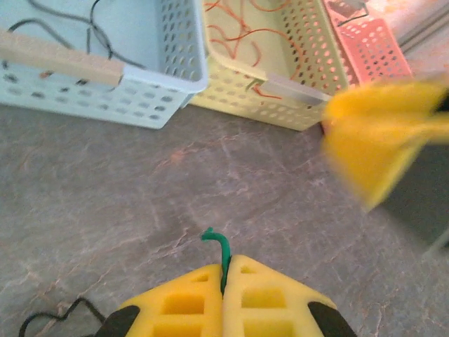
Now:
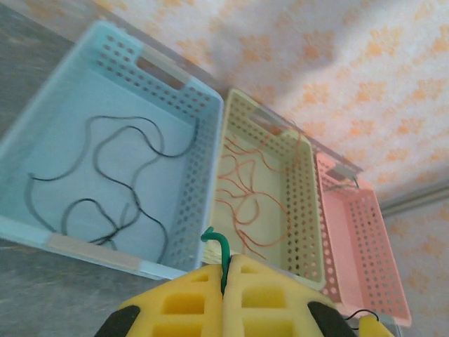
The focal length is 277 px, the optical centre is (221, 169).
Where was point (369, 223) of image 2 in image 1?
[384, 57]
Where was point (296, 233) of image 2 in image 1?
[310, 68]
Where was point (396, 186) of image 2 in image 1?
[407, 15]
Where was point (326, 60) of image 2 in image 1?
out of view
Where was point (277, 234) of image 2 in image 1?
[287, 77]
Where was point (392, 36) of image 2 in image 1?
out of view
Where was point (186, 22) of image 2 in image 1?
out of view
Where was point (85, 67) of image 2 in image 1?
out of view
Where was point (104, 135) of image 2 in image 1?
out of view
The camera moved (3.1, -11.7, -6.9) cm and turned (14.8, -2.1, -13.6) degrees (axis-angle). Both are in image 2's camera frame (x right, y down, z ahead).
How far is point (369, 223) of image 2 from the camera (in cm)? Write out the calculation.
In image 1: (384, 57)
Lens distortion: small
Corrected for the turn = (384, 57) rotated by (-14.8, 2.1, 13.6) degrees = (402, 172)
Parallax in y = 172 - 223 = -51 px
Pixels from centre = 172 - 169 = 3 px
Depth = (focal length · move down - pixels from centre · move ahead) / parallax = (277 · (-11.7) - 3 · (-6.9)) / (-51) = (-3240.9 - (-20.7)) / (-51) = -3220.2 / (-51) = 63.1 cm
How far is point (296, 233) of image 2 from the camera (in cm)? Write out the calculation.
In image 1: (310, 68)
Lens distortion: small
Corrected for the turn = (310, 68) rotated by (-14.8, 2.1, 13.6) degrees = (329, 166)
Parallax in y = 166 - 233 = -67 px
Pixels from centre = 166 - 169 = -3 px
Depth = (focal length · move down - pixels from centre · move ahead) / parallax = (277 · (-11.7) - (-3) · (-6.9)) / (-67) = (-3240.9 - 20.7) / (-67) = -3261.6 / (-67) = 48.7 cm
